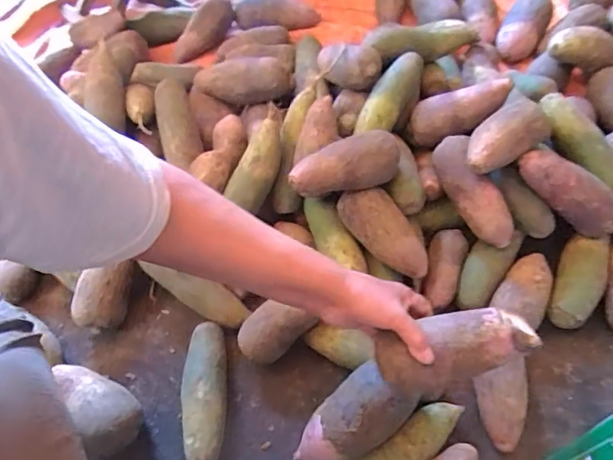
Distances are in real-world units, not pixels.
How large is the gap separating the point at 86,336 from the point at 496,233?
626 millimetres

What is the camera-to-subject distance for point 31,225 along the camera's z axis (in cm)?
24.8

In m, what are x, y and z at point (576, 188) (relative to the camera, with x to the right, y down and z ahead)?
(0.368, -0.056, 0.669)

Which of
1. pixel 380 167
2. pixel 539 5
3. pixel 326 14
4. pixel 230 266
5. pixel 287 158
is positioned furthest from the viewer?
pixel 326 14

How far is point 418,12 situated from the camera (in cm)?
103.5

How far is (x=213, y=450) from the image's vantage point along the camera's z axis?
0.613m

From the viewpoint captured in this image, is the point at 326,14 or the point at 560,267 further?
the point at 326,14

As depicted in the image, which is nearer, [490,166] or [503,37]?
[490,166]

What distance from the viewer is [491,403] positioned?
1.992ft

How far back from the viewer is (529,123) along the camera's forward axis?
639mm

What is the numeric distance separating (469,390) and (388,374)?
0.254m

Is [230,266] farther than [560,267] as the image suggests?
No

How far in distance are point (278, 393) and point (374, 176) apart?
1.092ft

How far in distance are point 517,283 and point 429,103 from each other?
297 mm

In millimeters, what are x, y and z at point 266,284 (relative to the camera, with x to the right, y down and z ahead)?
(-35, 48, 442)

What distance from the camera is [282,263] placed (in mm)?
432

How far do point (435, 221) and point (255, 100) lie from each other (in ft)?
1.143

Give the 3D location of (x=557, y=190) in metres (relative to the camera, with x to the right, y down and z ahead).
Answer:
(0.340, -0.053, 0.665)

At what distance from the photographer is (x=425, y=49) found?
827mm

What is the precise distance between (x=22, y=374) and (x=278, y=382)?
1.361ft

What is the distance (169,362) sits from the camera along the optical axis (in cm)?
72.4

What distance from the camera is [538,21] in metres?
0.970

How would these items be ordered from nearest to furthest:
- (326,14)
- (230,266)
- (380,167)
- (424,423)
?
(230,266) < (424,423) < (380,167) < (326,14)
